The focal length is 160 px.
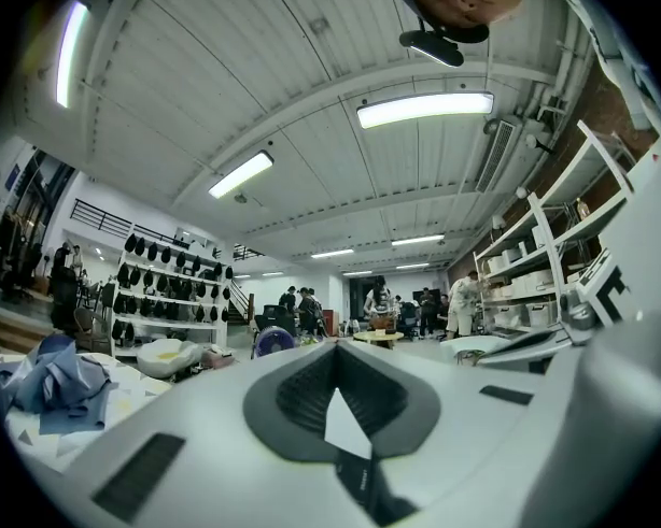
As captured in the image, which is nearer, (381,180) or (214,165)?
(214,165)

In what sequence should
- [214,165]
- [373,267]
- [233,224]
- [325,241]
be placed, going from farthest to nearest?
[373,267] → [325,241] → [233,224] → [214,165]

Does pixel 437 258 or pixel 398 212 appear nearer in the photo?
pixel 398 212

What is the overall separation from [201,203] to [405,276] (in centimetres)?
655.6

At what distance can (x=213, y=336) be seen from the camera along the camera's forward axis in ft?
9.392

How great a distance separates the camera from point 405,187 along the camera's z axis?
2.548m

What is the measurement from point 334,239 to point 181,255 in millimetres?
3665

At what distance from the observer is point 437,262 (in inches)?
208.38

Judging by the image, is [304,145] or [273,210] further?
[273,210]

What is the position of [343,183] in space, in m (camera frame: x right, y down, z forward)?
(0.221, -1.347, 2.544)

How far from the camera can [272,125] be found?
4.433 feet

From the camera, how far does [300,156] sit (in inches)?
78.72

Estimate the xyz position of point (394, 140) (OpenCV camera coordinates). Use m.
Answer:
(0.808, -1.580, 1.699)

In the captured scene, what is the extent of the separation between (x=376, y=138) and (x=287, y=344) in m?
2.320

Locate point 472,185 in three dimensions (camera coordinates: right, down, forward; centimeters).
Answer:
(251.0, -140.6, 217.6)

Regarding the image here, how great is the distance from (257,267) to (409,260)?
5.487 metres

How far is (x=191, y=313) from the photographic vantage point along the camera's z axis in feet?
7.921

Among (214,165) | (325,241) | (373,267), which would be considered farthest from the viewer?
(373,267)

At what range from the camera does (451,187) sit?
7.678 feet

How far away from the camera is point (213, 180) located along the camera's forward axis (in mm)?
2240

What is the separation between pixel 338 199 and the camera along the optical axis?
9.705 feet

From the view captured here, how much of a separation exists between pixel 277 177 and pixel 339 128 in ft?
4.104

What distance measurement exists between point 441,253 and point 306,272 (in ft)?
16.758
